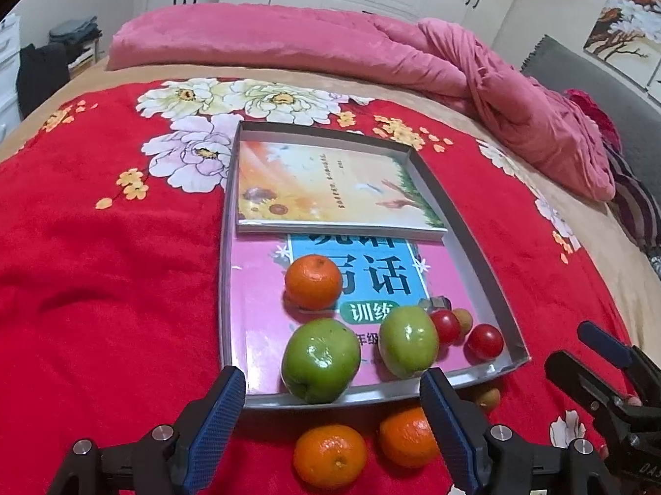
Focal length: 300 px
Find the true width of one of the green apples. I need it in centimetres.
4.0cm

Camera-wise, the sunflower book at (x=331, y=186) or the pink book at (x=263, y=319), which is closer?
the pink book

How far is the green apples from me, looking through this camera, in centimetres?
15.4cm

how far between the pink book at (x=263, y=319) and the sunflower book at (x=331, y=186)
I need it in centimetres.
16.0cm

